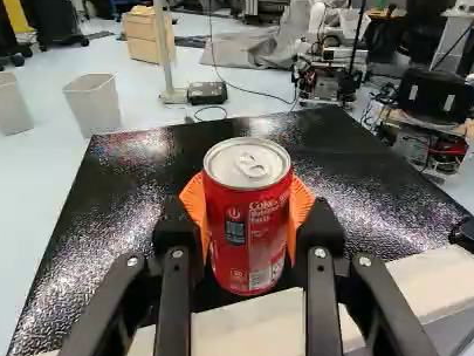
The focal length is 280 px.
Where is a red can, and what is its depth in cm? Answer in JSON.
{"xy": [246, 169], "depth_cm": 17.1}
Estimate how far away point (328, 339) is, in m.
0.093
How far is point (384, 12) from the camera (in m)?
2.594
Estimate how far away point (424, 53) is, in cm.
224.6
